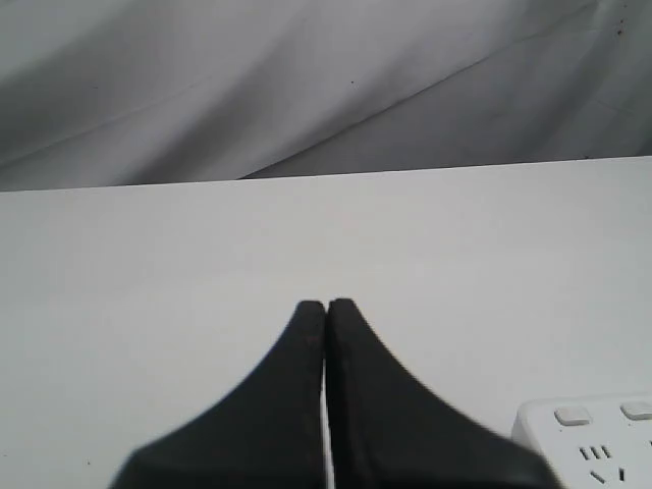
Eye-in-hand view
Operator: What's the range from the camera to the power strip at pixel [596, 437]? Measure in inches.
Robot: 11
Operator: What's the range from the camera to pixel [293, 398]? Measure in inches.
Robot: 3
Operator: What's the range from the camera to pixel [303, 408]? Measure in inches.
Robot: 3
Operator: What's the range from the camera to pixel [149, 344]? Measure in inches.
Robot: 16
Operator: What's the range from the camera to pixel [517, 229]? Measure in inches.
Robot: 21
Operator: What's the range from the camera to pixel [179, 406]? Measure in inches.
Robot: 14
